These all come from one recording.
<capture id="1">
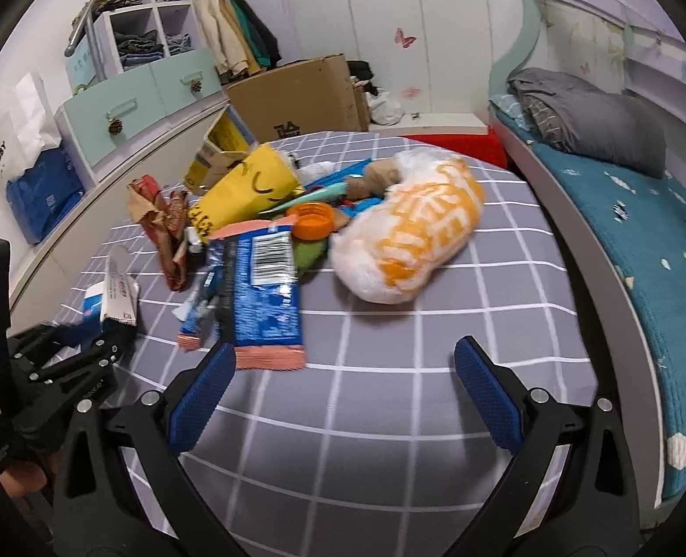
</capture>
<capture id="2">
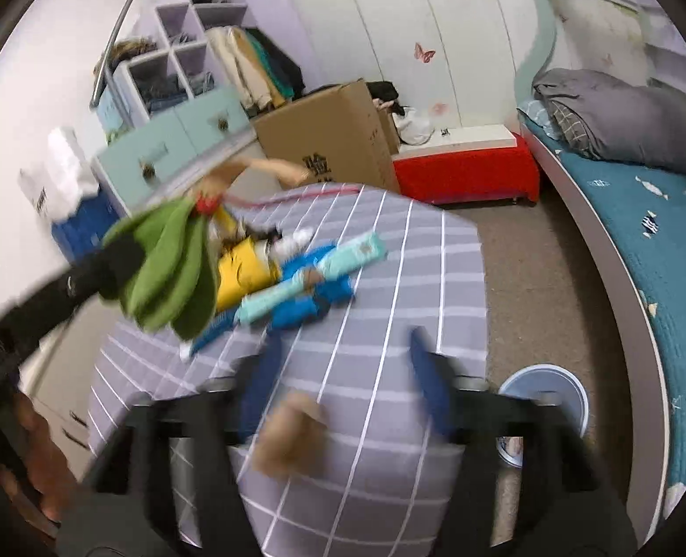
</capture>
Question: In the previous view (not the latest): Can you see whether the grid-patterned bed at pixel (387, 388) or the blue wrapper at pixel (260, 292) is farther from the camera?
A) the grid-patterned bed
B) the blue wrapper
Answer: B

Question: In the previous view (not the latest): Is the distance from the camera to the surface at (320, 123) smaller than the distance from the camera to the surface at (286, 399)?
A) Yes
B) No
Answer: B

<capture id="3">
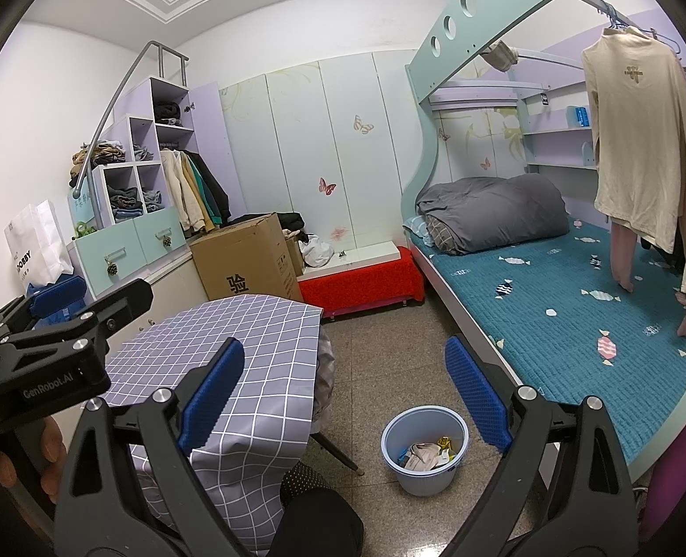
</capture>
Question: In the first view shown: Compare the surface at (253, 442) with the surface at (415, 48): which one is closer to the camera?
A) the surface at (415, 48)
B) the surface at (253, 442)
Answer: B

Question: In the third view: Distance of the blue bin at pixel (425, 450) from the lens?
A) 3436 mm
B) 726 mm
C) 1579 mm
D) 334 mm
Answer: B

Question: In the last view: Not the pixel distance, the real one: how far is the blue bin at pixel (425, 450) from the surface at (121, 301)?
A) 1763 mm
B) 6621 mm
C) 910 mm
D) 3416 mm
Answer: C

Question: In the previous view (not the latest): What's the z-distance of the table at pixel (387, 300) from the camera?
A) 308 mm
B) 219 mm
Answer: B

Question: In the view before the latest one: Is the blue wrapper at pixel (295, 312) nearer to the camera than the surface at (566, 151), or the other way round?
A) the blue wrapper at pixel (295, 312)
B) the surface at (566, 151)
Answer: A

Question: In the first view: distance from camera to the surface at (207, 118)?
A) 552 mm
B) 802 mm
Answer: B

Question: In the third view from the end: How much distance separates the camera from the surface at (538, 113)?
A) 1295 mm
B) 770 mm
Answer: B

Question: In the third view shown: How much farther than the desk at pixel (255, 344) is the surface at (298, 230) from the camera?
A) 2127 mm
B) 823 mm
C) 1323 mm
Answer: C

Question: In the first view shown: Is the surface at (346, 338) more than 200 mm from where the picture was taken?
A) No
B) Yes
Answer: A

